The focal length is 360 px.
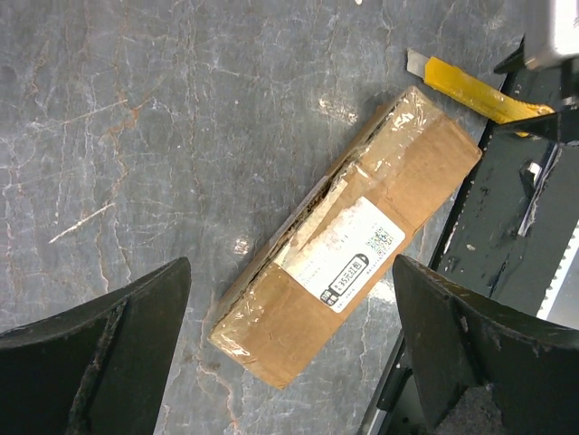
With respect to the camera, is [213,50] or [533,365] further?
[213,50]

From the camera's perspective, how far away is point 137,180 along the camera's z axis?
30.8 centimetres

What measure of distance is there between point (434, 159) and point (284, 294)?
142 millimetres

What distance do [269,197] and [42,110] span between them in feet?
0.67

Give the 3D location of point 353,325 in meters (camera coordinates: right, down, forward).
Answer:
(0.056, 0.103, 0.340)

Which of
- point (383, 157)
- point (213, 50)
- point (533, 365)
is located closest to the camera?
point (533, 365)

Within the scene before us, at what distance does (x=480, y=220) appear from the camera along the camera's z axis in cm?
33.4

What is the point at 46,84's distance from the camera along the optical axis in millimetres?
293

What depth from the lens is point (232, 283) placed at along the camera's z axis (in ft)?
1.07

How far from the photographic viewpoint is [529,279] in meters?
0.34

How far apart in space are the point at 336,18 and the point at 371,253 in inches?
8.00

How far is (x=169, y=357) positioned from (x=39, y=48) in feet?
0.98

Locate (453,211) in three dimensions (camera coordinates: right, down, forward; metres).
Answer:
(0.151, -0.007, 0.335)

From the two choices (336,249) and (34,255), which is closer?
(336,249)

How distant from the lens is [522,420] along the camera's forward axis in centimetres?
6.7

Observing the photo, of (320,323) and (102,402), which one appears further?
(320,323)

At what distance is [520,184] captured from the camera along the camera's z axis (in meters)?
0.33

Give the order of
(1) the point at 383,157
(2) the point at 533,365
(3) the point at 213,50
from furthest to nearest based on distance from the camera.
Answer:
1. (3) the point at 213,50
2. (1) the point at 383,157
3. (2) the point at 533,365

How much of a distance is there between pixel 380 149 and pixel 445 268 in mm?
159

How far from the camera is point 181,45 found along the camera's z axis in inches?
11.67

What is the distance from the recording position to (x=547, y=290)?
13.65 inches

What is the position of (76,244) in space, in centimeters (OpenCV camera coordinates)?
(-19.4, 2.3, 31.2)

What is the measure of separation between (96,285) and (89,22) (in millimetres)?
224
